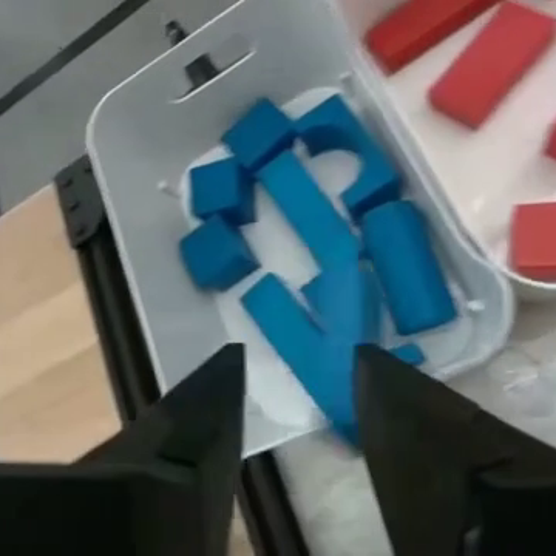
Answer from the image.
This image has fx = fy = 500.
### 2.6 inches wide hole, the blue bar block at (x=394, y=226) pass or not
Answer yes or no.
yes

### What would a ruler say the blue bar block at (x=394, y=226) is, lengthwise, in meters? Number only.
0.062

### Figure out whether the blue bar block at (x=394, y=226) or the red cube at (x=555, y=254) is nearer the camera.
red cube

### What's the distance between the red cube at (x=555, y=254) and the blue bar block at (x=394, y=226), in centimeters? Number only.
6.8

